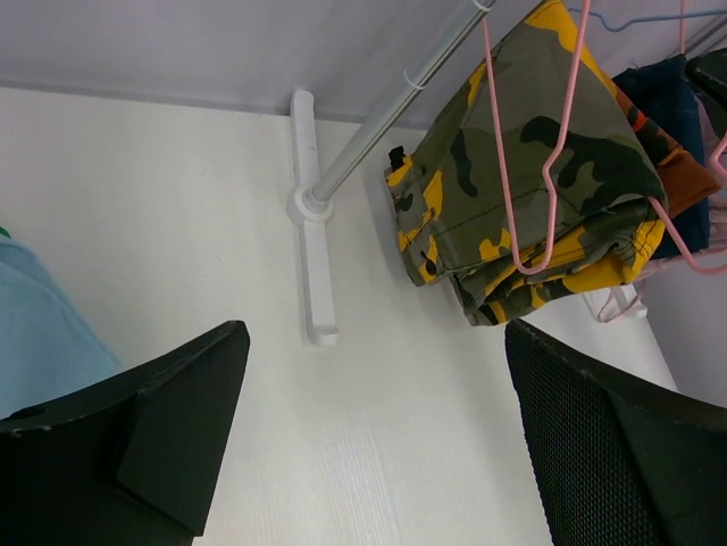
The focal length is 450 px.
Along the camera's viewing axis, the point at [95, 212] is 48 centimetres out.
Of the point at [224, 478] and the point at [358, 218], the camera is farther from the point at [358, 218].
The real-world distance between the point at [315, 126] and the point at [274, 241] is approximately 21 centimetres.
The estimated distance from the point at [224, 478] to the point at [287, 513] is 7 centimetres.
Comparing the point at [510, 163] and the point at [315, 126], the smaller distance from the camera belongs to the point at [510, 163].
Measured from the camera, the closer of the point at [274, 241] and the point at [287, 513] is the point at [287, 513].
